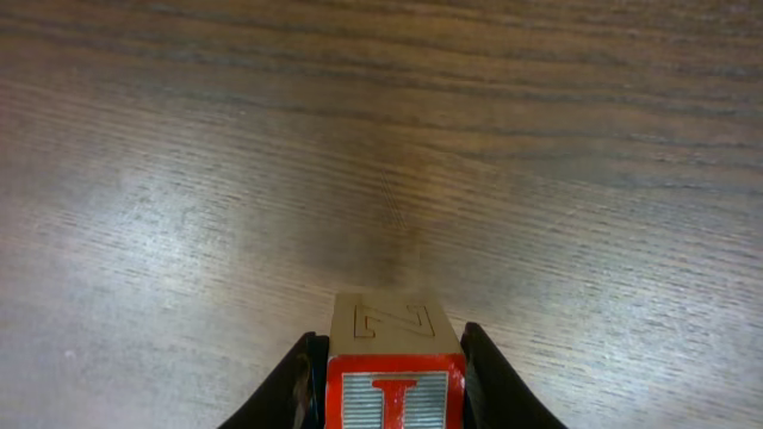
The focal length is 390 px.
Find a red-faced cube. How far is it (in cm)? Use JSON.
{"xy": [396, 353], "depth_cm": 7.8}
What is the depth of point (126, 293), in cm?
15.2
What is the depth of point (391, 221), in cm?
12.0
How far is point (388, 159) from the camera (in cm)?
11.2
